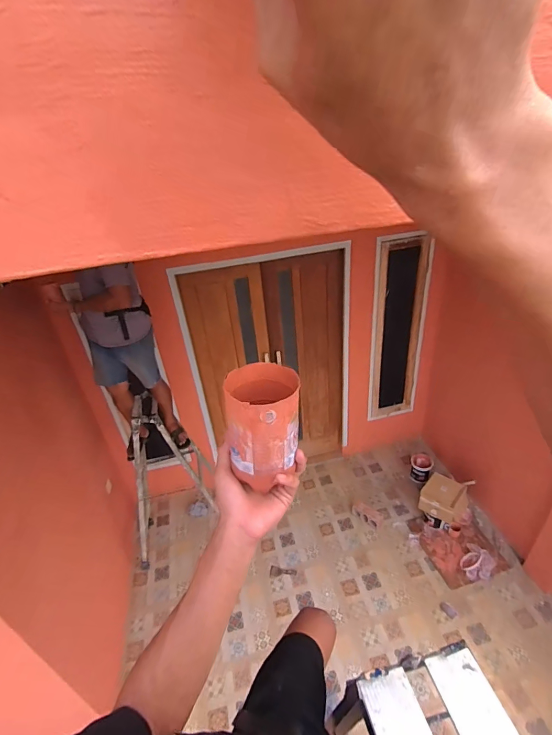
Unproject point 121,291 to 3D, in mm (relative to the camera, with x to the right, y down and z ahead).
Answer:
(-739, -356, 1838)

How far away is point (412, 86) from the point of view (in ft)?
0.38

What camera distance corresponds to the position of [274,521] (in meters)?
0.44

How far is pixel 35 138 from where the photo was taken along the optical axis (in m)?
0.19

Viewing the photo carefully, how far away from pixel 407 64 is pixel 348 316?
2.86 m

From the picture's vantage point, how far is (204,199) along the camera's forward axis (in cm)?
22.0

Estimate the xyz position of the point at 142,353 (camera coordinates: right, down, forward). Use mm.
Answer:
(-728, -68, 2082)

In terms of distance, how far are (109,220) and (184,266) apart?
2379mm

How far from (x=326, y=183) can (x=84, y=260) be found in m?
0.14

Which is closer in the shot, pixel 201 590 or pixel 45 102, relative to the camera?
pixel 45 102

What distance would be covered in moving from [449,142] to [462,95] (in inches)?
0.48

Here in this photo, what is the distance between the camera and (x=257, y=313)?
2866mm

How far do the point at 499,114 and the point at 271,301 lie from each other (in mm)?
2732

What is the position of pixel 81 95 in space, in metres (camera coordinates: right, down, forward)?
(-0.092, -0.127, 0.188)

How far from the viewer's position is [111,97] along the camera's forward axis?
0.621 feet

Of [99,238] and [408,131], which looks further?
[99,238]

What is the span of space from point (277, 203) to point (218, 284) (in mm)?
2537

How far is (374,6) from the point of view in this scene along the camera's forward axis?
0.329ft

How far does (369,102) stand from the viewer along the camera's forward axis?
0.12 meters

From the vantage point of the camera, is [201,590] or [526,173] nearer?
[526,173]

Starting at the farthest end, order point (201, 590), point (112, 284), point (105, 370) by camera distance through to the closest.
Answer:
point (105, 370) → point (112, 284) → point (201, 590)

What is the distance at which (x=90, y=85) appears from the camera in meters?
0.19

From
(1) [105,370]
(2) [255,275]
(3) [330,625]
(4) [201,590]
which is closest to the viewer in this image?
(4) [201,590]
